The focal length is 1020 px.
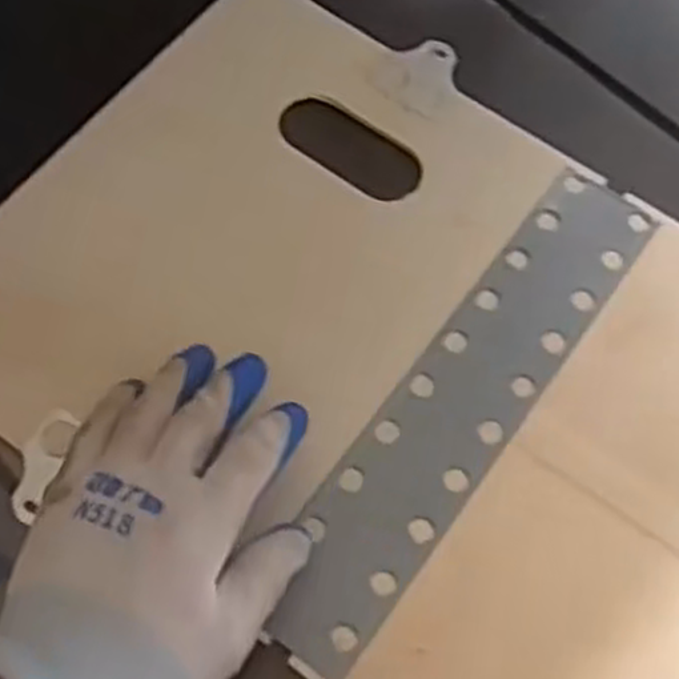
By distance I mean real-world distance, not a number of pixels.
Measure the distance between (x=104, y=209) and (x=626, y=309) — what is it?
0.279m

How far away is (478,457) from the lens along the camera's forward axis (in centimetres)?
49.7

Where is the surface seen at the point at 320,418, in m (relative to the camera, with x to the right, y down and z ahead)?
(-0.009, 0.039, 0.504)

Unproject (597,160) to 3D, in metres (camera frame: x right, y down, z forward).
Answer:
(0.144, -0.100, 0.571)

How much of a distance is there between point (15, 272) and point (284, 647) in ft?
0.756

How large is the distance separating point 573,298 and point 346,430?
0.458 feet

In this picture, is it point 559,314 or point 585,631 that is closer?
point 585,631

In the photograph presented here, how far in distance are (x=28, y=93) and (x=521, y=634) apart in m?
0.421

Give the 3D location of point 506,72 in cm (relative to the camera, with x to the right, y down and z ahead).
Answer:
(9.7, -15.5, 59.1)

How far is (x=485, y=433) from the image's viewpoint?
503mm

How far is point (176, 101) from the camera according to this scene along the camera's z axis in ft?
1.874

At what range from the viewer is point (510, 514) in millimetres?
485

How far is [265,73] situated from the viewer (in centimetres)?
58.6

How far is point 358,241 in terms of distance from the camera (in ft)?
1.806

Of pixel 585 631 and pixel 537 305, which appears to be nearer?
pixel 585 631

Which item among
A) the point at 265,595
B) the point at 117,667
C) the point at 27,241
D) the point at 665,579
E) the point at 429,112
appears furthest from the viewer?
the point at 429,112

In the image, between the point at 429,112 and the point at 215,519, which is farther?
the point at 429,112

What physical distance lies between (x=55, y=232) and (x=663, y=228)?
325 mm

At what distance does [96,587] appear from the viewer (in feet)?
1.294

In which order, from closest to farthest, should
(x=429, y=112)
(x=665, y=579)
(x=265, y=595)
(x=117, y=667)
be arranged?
(x=117, y=667)
(x=265, y=595)
(x=665, y=579)
(x=429, y=112)

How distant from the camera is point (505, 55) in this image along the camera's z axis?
59.5 cm

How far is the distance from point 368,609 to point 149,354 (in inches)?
6.40

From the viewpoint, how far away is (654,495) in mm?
493
